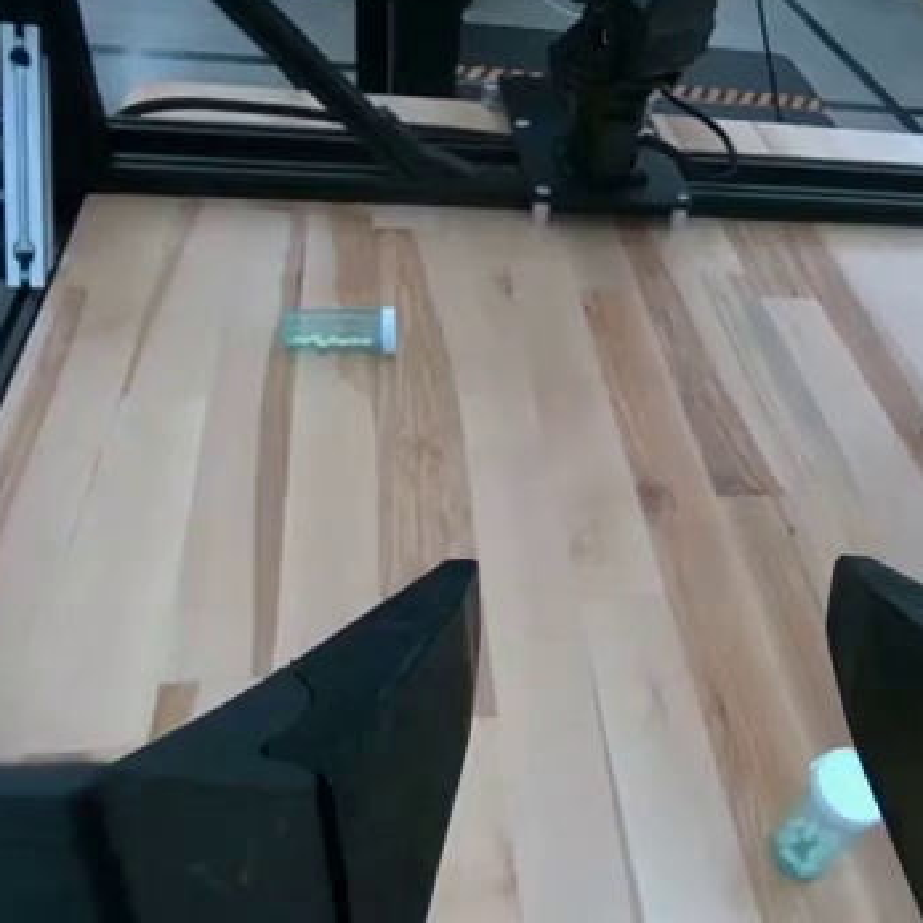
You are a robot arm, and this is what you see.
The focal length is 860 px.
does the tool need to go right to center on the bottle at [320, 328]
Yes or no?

No

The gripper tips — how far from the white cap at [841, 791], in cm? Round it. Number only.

22

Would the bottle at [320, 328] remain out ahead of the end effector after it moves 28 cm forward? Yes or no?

Yes

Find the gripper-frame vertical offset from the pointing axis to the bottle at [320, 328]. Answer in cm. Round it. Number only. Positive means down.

6

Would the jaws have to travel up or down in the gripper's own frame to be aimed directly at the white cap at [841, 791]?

down

